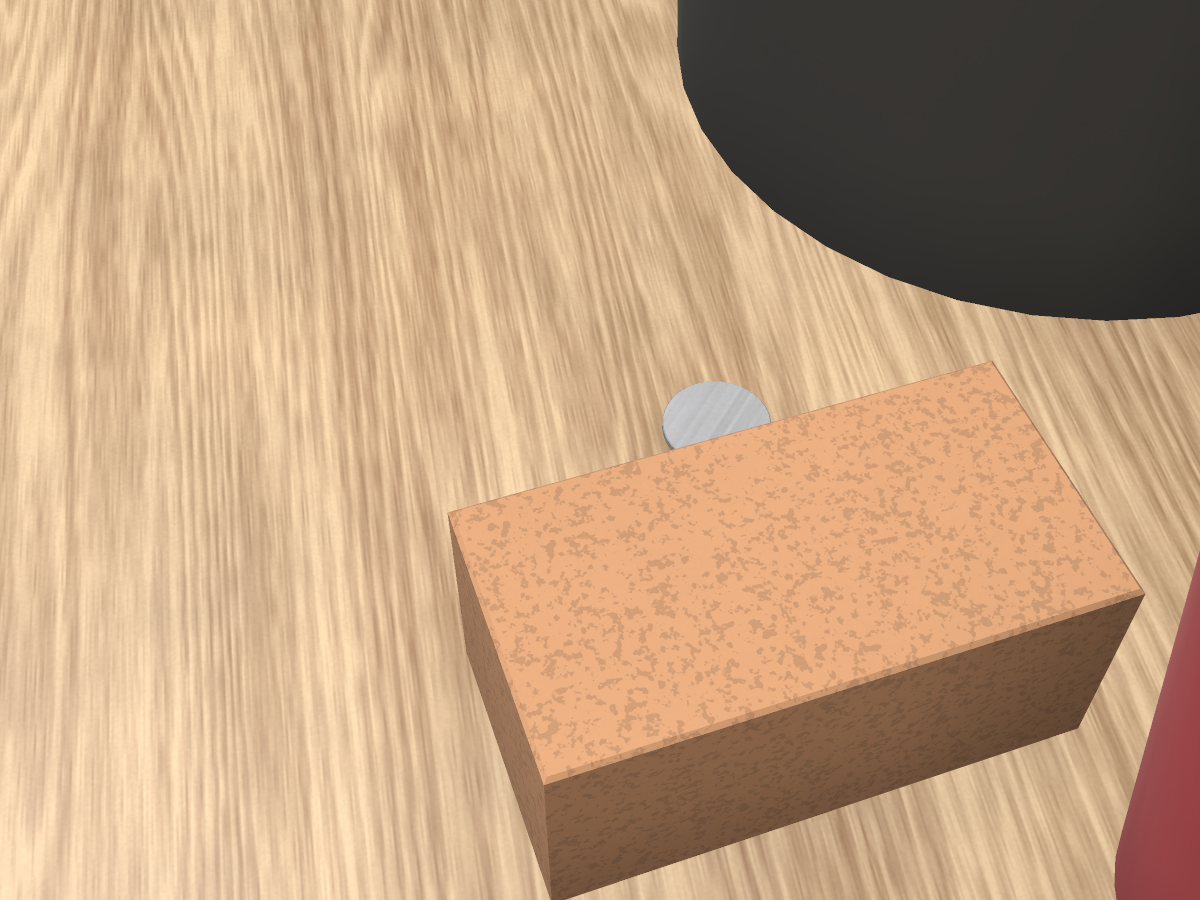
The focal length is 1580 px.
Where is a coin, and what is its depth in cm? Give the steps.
Location: (710, 413)
Edges: (662, 422), (756, 396)
Span in the image = √((756 - 662)² + (422 - 396)²) = 98 px
True span ≈ 2.2 cm
Depth = focal length · true span / span in the image = 1580 · 2.2 / 98 = 35.5 cm
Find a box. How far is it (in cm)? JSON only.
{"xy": [783, 622], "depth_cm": 25.7}
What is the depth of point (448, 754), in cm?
29.6
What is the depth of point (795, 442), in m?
0.279
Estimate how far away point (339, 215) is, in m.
0.384
